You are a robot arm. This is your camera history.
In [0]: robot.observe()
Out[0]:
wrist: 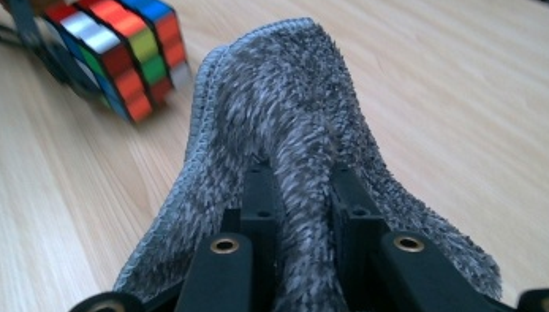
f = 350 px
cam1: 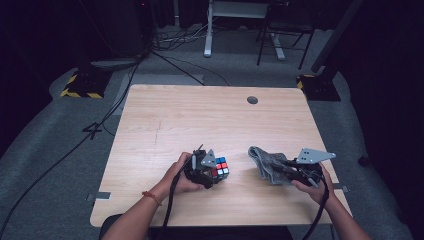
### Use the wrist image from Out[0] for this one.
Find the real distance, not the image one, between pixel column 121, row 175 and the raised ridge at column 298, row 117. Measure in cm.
It comes to 15.7 cm.

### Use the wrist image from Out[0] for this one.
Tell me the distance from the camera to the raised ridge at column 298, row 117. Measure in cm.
Around 10.6 cm.

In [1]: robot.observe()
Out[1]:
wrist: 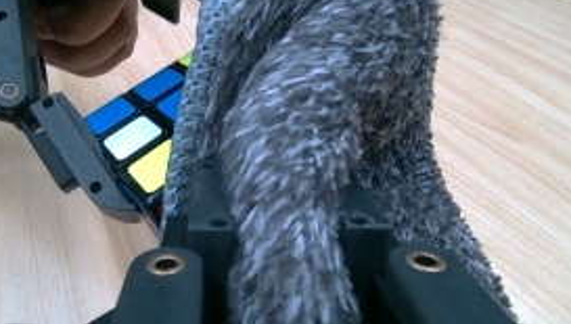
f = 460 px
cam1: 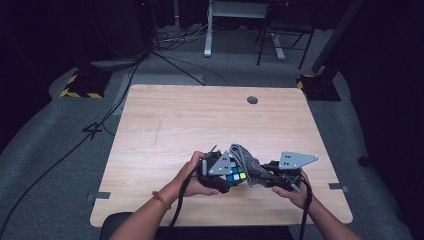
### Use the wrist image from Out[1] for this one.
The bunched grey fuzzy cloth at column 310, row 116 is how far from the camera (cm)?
8.4 cm from the camera.

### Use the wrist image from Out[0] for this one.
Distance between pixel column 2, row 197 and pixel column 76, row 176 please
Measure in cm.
That's roughly 4.3 cm.

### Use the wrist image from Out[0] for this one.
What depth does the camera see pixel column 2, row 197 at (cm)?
Its depth is about 20.4 cm.

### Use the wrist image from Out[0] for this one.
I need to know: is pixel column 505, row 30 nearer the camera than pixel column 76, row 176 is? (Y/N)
N.

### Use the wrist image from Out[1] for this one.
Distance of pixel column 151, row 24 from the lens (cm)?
44.3 cm, roughly.

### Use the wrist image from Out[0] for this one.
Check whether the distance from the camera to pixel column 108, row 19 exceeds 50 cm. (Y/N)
N.

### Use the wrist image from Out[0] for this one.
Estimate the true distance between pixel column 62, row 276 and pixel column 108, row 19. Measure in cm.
My estimate is 14.3 cm.

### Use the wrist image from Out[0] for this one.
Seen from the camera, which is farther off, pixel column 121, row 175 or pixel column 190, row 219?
Pixel column 121, row 175 sits farther back.

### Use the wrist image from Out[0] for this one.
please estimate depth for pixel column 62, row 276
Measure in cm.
About 17.5 cm.

